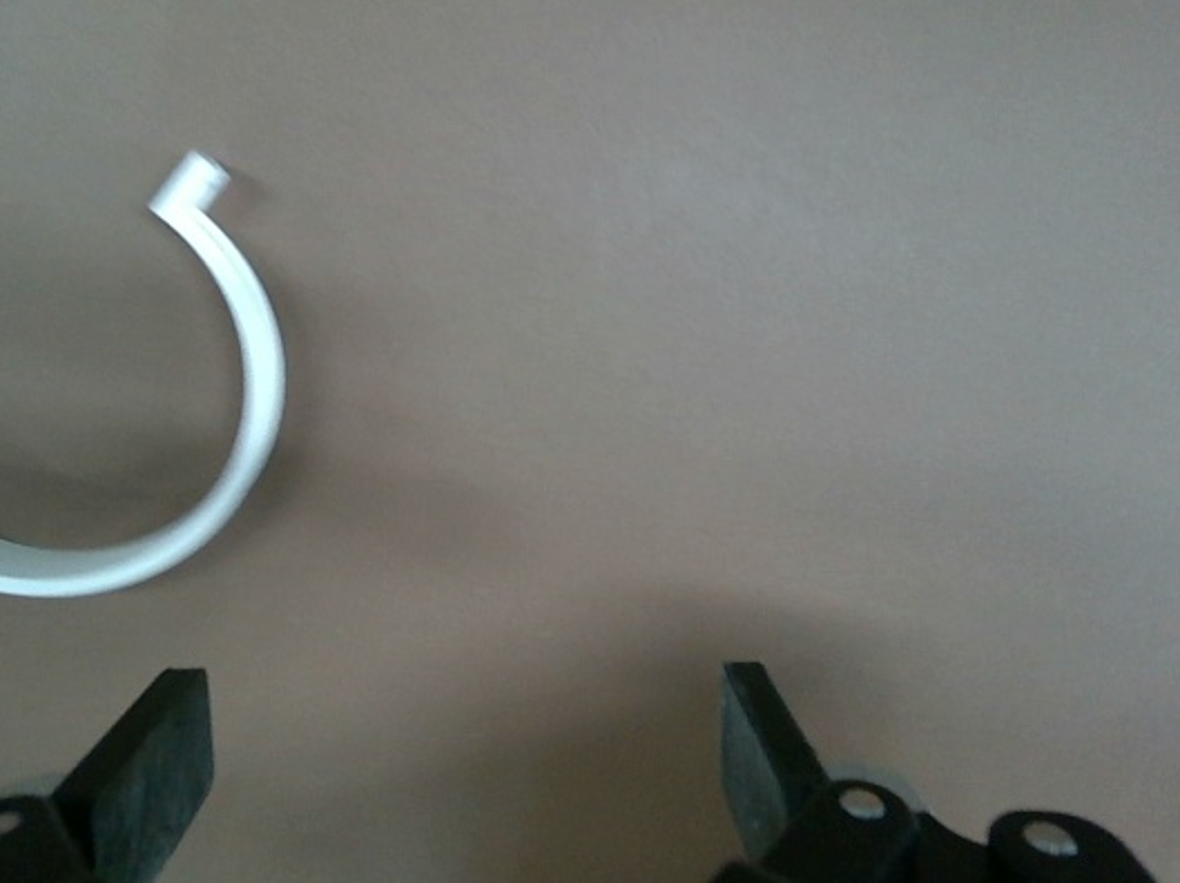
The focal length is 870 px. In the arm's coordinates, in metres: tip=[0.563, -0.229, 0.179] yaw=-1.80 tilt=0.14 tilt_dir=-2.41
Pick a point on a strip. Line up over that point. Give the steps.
Strip: pixel (264, 384)
Where the gripper would land: (445, 438)
Offset right in the picture ≈ -0.066 m
Offset up in the picture ≈ 0.028 m
Picture right, in the arm's axes = (cos(yaw), sin(yaw)) = (cos(-1.80), sin(-1.80)) = (-0.227, -0.974)
Picture up, in the arm's axes = (-sin(yaw), cos(yaw)) = (0.974, -0.227)
Move = offset right × picture right + offset up × picture up = -0.066 × (-0.227, -0.974) + 0.028 × (0.974, -0.227) = (0.042, 0.058) m
Goal = tip + move = (0.563, -0.229) + (0.042, 0.058) = (0.605, -0.171) m
Length of the move = √(0.042² + 0.058²) = 0.072 m
Lined up before moving (within 0.02 m)? 0.072 ≥ 0.02, so no
